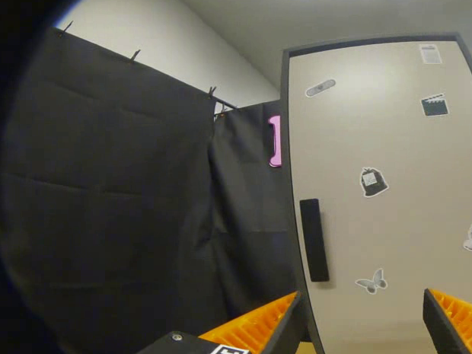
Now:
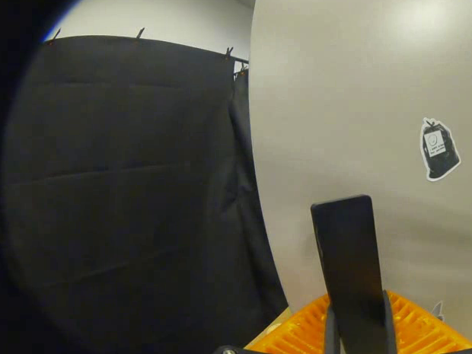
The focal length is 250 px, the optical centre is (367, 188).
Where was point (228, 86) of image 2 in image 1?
[208, 126]
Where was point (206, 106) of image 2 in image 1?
[190, 147]
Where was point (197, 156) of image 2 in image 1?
[180, 192]
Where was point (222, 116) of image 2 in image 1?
[203, 159]
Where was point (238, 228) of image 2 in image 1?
[214, 262]
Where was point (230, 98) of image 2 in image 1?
[209, 139]
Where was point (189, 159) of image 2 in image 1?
[172, 194]
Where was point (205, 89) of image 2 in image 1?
[190, 132]
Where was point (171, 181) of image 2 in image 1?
[156, 212]
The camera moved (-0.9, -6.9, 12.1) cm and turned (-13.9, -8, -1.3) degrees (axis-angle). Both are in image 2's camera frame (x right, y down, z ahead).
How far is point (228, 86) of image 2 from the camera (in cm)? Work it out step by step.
Match in image 1: (208, 126)
Lens distortion: too large to triangulate
Depth ≈ 95.0 cm
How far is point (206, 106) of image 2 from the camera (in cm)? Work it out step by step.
Match in image 1: (190, 147)
Lens distortion: too large to triangulate
Depth ≈ 84.2 cm
